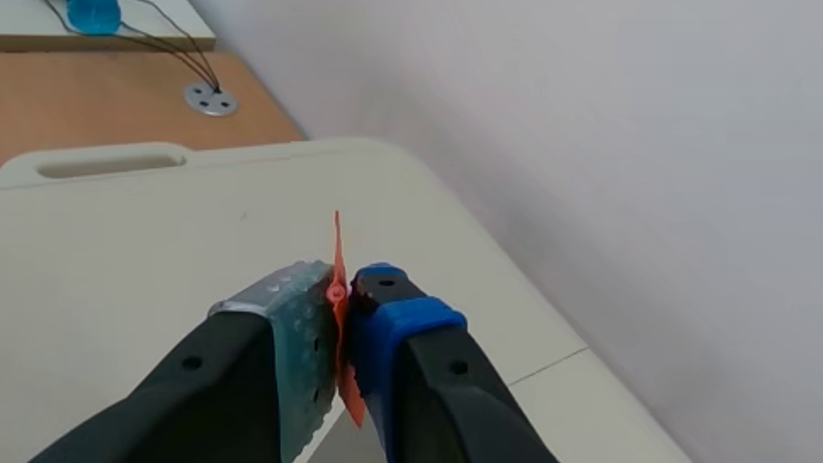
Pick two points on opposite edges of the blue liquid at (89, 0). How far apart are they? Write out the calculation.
Actual size: about 5.9 cm
Endpoints: (70, 0), (116, 0)
Size in the image = 116 - 70 = 46 px
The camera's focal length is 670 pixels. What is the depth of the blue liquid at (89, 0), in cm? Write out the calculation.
Distance from the camera = focal length * actual size / size in the image = 670 * 5.9 / 46 = 85.9 cm
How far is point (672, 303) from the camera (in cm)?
61.5
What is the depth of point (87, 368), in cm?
35.6
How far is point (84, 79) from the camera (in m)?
0.86
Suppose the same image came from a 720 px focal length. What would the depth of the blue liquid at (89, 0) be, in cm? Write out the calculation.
Distance from the camera = focal length * actual size / size in the image = 720 * 5.9 / 46 = 92.3 cm
